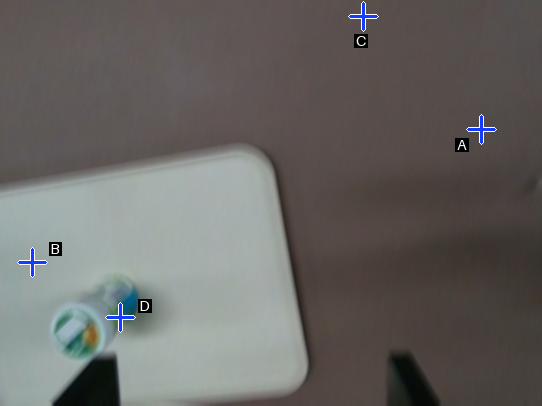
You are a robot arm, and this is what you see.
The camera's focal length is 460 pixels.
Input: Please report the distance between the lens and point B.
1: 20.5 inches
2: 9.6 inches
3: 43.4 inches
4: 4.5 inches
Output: 1
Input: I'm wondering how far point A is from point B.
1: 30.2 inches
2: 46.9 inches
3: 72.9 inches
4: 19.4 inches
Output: 4
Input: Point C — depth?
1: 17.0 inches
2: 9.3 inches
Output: 1
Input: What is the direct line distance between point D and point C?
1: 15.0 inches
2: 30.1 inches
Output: 1
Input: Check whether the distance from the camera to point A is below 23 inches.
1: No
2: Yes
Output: 2
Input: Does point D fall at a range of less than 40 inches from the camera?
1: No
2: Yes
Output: 2
